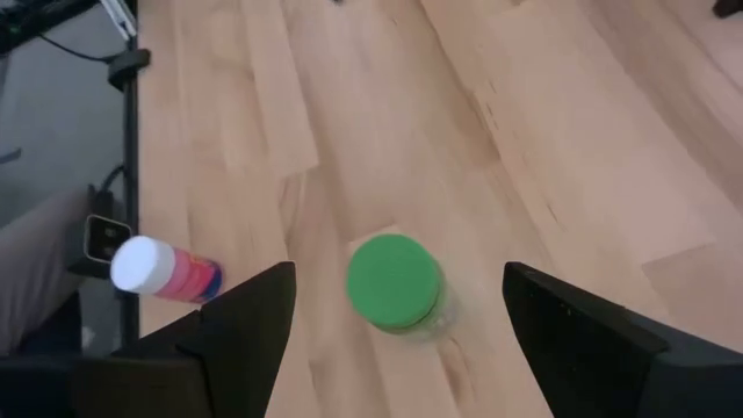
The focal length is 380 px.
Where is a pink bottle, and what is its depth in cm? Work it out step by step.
Location: (158, 271)
Endpoints: (113, 259), (222, 279)
Apparent span = sqrt((222 - 113)**2 + (279 - 259)**2) = 111 px
Real span ~ 7.9 cm
Depth = focal length * real span / apparent span = 380 * 7.9 / 111 = 27.0 cm
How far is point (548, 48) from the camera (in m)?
0.309
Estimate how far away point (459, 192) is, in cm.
28.7
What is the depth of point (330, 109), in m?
0.351
